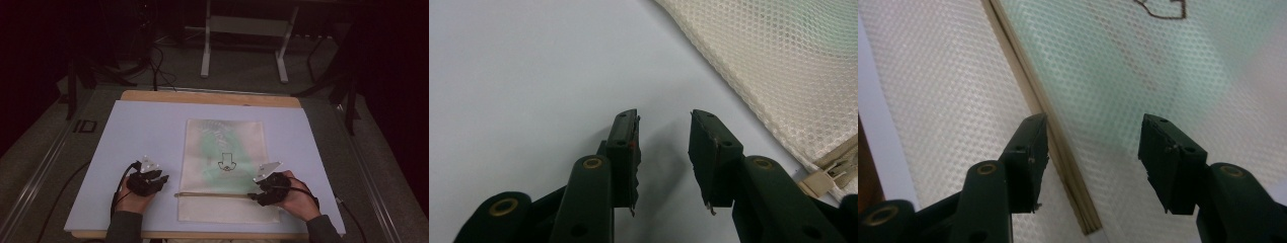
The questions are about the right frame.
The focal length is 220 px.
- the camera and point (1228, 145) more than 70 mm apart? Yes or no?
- Yes
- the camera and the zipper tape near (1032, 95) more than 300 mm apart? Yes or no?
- No
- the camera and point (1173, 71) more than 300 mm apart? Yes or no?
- No
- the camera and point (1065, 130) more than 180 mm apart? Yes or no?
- No
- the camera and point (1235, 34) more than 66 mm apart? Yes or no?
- Yes
